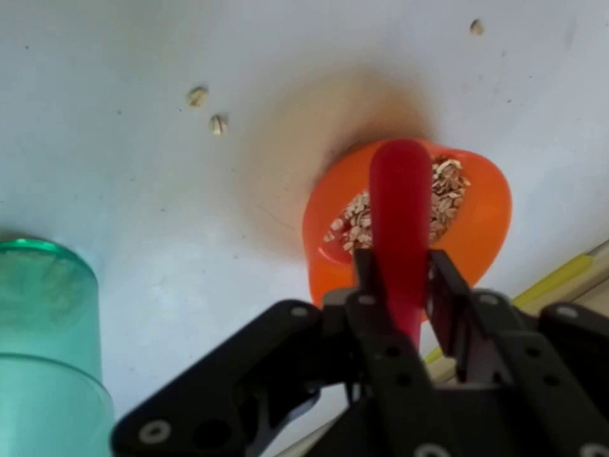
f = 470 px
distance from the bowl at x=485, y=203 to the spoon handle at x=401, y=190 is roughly 13.9 cm
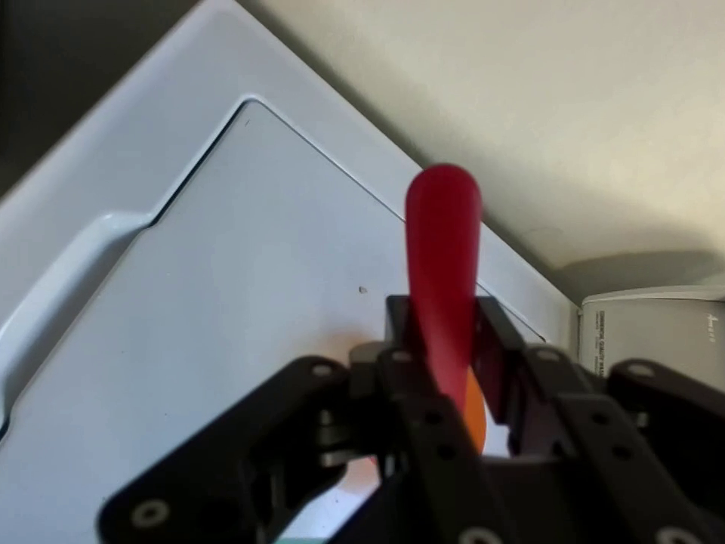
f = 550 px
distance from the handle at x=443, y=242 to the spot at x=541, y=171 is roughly 56.4 cm
